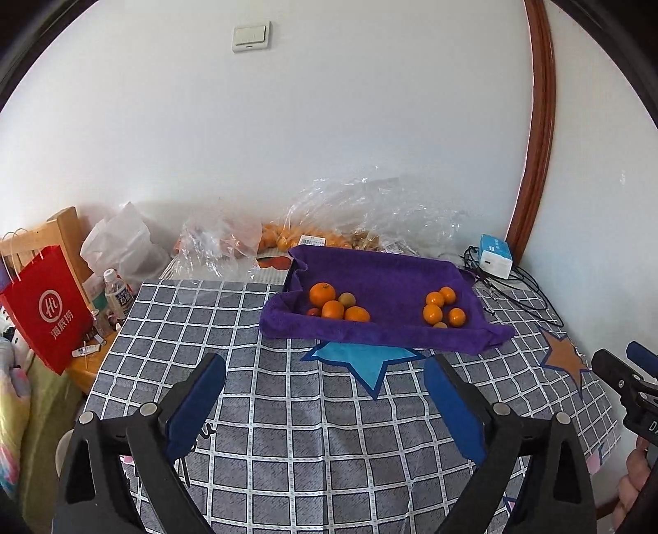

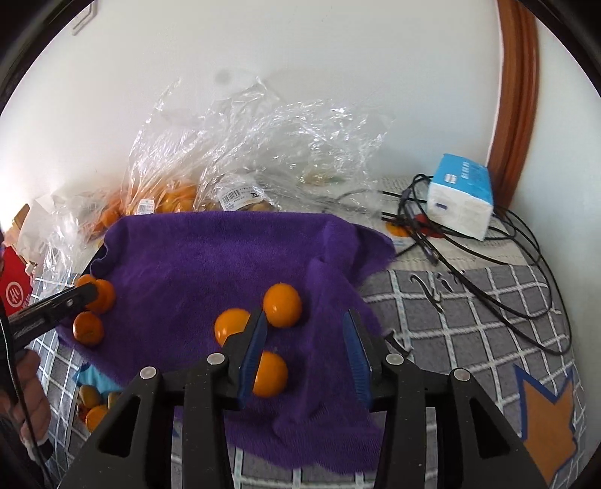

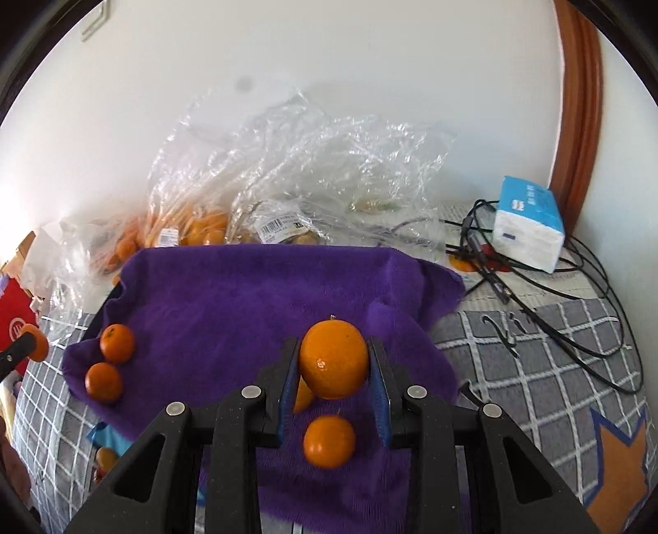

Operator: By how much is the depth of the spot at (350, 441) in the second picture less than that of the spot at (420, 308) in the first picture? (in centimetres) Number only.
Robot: 32.3
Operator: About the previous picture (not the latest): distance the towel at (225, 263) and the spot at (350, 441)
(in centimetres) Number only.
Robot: 20.3
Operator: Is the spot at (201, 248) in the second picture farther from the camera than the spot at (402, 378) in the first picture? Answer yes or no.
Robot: No.
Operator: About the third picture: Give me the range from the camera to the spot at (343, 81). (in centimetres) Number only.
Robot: 25.1
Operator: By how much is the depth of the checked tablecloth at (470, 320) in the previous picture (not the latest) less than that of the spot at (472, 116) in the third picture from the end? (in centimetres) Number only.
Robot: 28.9
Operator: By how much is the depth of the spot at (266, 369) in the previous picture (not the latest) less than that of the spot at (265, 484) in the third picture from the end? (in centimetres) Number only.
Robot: 5.1
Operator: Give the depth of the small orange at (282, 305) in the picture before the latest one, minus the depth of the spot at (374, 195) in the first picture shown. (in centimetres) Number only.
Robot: -37.8
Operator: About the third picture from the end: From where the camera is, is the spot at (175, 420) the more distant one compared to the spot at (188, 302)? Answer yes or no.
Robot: No.
